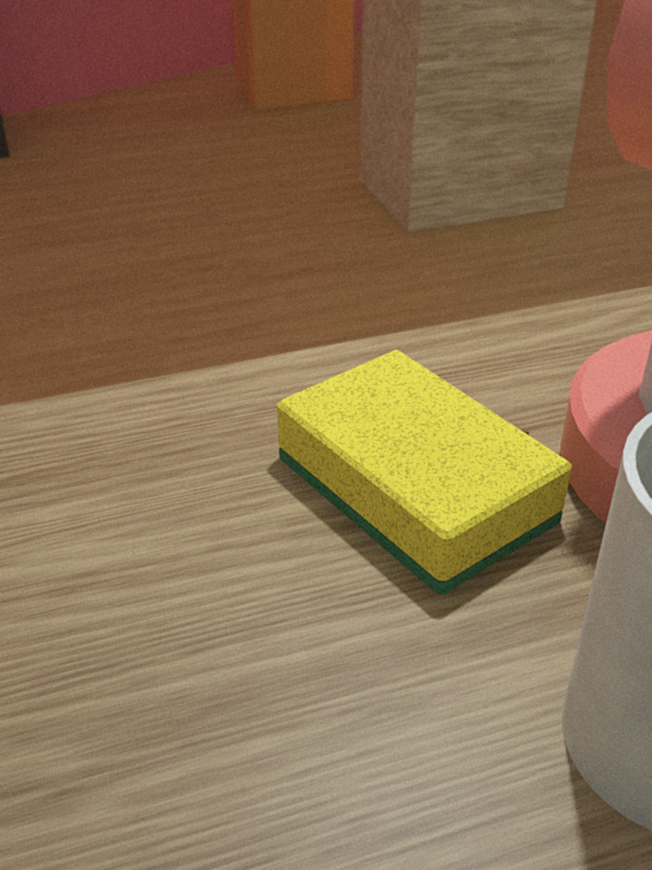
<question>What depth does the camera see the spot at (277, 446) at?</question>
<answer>429 mm.</answer>
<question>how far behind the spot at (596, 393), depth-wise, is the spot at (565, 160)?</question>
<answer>1987 mm.</answer>
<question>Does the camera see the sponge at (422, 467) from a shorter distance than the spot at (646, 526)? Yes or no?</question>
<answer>No.</answer>
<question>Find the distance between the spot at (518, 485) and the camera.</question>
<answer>361 mm.</answer>
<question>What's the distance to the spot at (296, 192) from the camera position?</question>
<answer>2556 mm.</answer>
